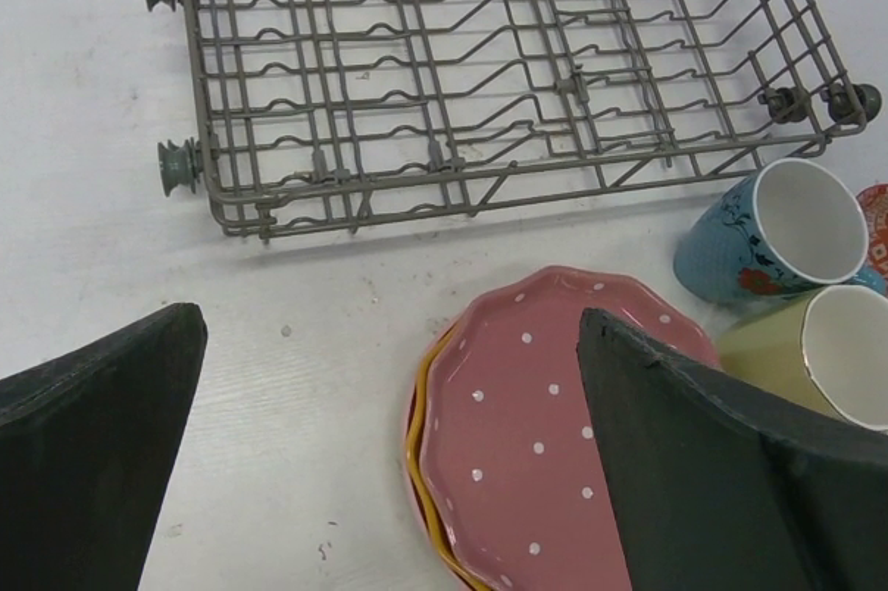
### I need to know whether the blue mug located at (750,237) is less than 0.1 m from the hand's fingertips. Write 1 for yes and 0 for no.
0

